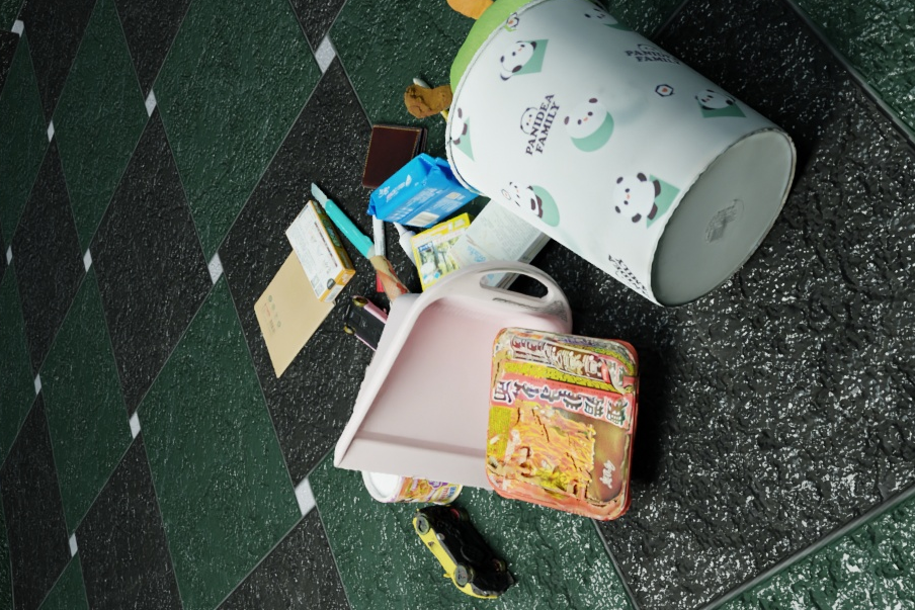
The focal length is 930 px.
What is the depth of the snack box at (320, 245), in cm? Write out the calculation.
Edges: (300, 211), (340, 292)
True span parallel to the image plane ≈ 14.0 cm
Span in pixels = √((340 − 300)² + (292 − 211)²) = 90 px
Depth = focal length × true span / span in pixels = 930 × 14.0 / 90 = 144.7 cm
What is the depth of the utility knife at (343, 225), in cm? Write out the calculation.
Edges: (311, 191), (375, 255)
True span parallel to the image plane ≈ 13.8 cm
Span in pixels = √((375 − 311)² + (255 − 191)²) = 91 px
Depth = focal length × true span / span in pixels = 930 × 13.8 / 91 = 141.0 cm
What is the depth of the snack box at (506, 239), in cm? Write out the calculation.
Edges: (529, 223), (482, 283)
True span parallel to the image plane ≈ 8.9 cm
Span in pixels = √((529 − 482)² + (283 − 223)²) = 76 px
Depth = focal length × true span / span in pixels = 930 × 8.9 / 76 = 108.9 cm
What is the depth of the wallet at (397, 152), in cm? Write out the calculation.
Edges: (376, 124), (376, 187)
True span parallel to the image plane ≈ 9.0 cm
Span in pixels = 187 − 124 = 63 px
Depth = focal length × true span / span in pixels = 930 × 9.0 / 63 = 132.9 cm
